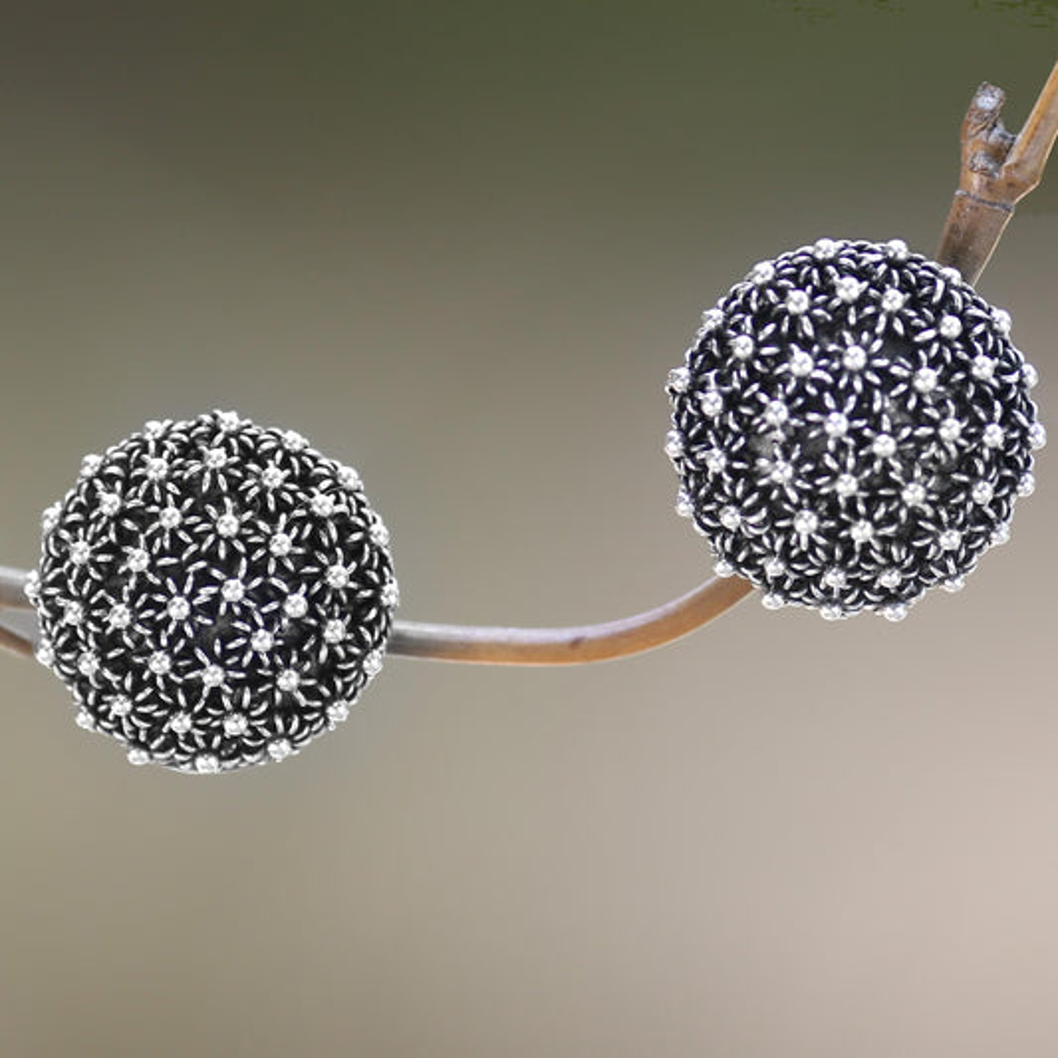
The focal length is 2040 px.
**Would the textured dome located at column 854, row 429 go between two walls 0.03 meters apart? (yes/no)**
yes

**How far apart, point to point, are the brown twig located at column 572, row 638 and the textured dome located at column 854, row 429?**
The 3D distance between the brown twig located at column 572, row 638 and the textured dome located at column 854, row 429 comes to 0.018 meters.

